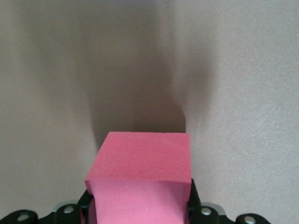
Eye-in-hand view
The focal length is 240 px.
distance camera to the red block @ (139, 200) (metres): 0.13
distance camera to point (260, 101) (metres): 0.16
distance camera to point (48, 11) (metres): 0.17
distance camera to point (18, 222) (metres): 0.11
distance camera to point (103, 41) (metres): 0.17
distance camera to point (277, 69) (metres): 0.16
